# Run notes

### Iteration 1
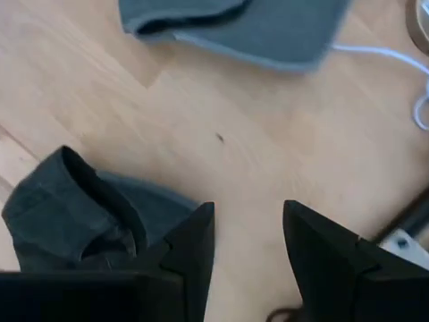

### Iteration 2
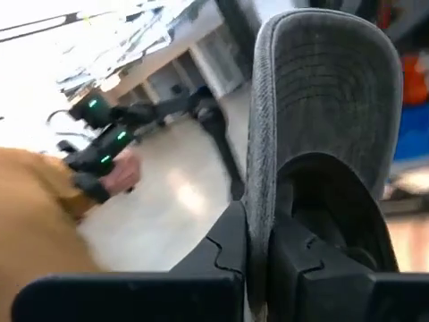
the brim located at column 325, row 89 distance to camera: 149 millimetres.
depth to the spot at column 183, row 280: 35 millimetres.
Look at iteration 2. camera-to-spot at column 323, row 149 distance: 157 millimetres.
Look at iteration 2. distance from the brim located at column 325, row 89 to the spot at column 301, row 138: 28 millimetres.
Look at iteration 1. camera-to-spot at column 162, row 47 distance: 300 millimetres.
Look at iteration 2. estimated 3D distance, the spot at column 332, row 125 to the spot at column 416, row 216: 630 millimetres.
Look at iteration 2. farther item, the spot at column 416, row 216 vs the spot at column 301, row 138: The spot at column 416, row 216.
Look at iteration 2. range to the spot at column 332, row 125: 156 millimetres.
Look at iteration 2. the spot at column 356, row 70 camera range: 145 millimetres.
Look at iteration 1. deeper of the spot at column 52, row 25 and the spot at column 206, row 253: The spot at column 52, row 25.
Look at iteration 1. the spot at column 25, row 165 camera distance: 332 millimetres.
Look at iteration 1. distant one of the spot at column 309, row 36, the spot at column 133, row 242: The spot at column 133, row 242.
